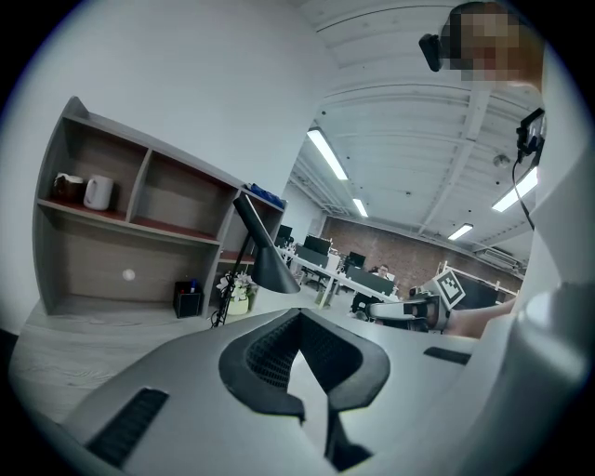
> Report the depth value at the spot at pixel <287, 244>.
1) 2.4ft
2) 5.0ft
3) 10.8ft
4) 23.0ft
3
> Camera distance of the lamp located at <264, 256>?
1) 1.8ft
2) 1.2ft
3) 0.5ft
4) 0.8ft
2
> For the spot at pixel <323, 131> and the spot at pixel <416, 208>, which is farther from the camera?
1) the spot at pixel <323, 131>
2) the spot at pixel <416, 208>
2
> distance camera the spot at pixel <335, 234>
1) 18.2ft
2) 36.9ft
1
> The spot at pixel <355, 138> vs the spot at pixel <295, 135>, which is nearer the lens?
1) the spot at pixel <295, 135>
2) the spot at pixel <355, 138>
1
